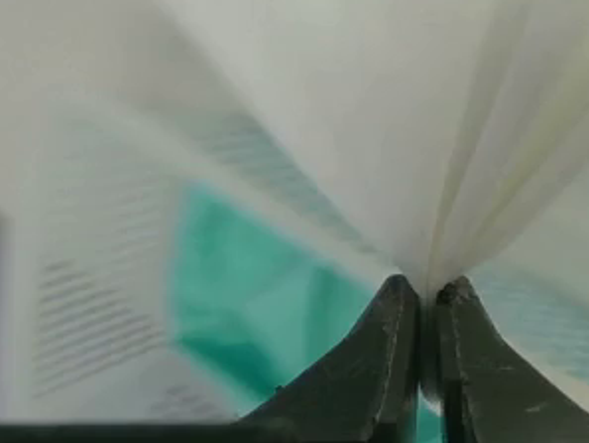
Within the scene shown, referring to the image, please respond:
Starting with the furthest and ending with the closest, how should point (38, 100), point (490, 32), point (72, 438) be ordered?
point (38, 100), point (490, 32), point (72, 438)

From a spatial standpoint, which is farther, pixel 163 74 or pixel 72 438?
pixel 163 74

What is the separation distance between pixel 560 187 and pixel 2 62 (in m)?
0.37

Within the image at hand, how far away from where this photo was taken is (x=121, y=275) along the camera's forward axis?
1.455 ft

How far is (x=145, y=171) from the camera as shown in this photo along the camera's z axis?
0.40 metres

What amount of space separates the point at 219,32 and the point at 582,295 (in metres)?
0.23

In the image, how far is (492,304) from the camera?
0.36m

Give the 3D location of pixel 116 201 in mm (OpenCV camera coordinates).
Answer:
(-86, -10, 403)

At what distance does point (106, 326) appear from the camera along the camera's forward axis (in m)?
0.46

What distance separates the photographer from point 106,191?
394 mm

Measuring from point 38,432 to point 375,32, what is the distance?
320 mm

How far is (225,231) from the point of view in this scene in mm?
399

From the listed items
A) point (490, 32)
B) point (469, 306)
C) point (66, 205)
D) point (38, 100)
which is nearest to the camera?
point (469, 306)

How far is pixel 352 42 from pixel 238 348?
6.83 inches

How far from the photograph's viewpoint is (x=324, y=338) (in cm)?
38.0

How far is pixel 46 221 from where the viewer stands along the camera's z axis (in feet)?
1.26

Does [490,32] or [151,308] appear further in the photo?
[151,308]

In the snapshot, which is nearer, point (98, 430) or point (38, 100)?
point (98, 430)

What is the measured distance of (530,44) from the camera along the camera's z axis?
0.30 meters

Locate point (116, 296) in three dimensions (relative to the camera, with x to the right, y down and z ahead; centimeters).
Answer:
(-9.6, 4.1, 45.1)

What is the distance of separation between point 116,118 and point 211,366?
0.15 meters

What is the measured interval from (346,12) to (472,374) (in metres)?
0.28

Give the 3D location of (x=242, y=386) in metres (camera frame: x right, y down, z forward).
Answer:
(-0.025, 0.085, 0.414)
